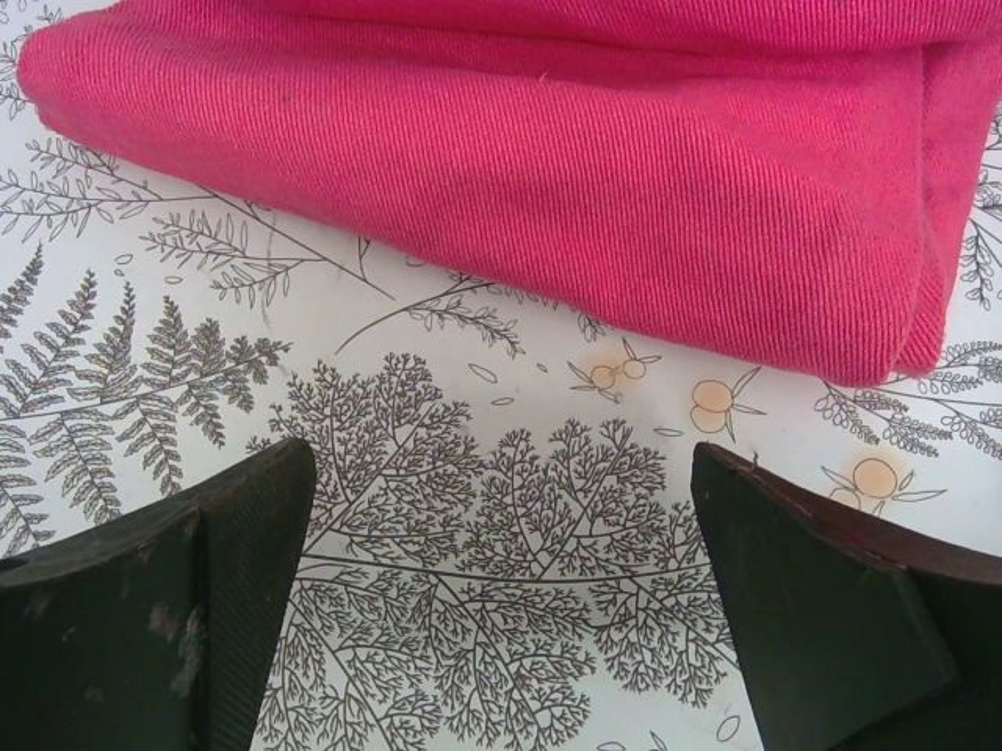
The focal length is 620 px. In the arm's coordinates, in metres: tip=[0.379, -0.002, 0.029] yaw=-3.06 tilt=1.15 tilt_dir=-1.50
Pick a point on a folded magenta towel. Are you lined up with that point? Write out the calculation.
Folded magenta towel: at (519, 172)
Where the gripper would land if lowered vertically: (500, 463)
Error right in the image ≈ 0.005 m
Error up in the image ≈ 0.070 m
Image right, in the arm's axes = (cos(yaw), sin(yaw)) = (cos(-3.06), sin(-3.06)) = (-0.997, -0.082)
Image up, in the arm's axes = (-sin(yaw), cos(yaw)) = (0.082, -0.997)
Move = error right * image right + error up * image up = 0.005 * (-0.997, -0.082) + 0.070 * (0.082, -0.997) = (0.001, -0.070) m
Target = tip + move = (0.379, -0.002) + (0.001, -0.070) = (0.380, -0.072) m
Length of the move = sqrt(0.001^2 + (-0.070)^2) = 0.070 m
Lined up (within 0.02 m)? 0.070 >= 0.02, so no
